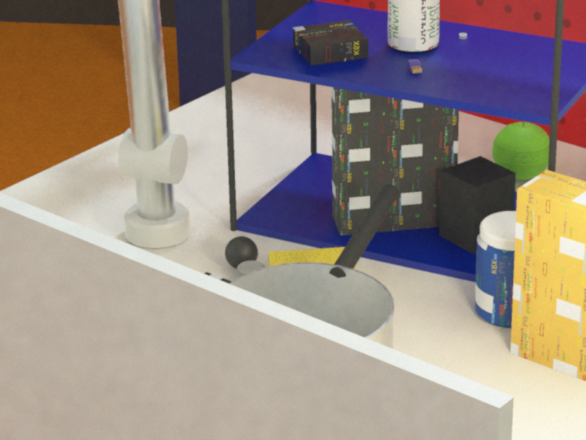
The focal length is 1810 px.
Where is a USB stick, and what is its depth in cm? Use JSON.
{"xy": [414, 66], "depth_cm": 227.4}
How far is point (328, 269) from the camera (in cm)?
210.0
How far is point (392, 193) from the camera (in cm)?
220.4
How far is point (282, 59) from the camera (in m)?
2.324
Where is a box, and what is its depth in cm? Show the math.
Position in the image: (330, 42)
Endpoints: (295, 47), (366, 38)
Span in pixels = sqrt((366 - 295)^2 + (47 - 38)^2) = 72 px
Actual span: about 9.6 cm
Distance from the camera = focal length * actual span / span in pixels = 1810 * 9.6 / 72 = 241.3 cm
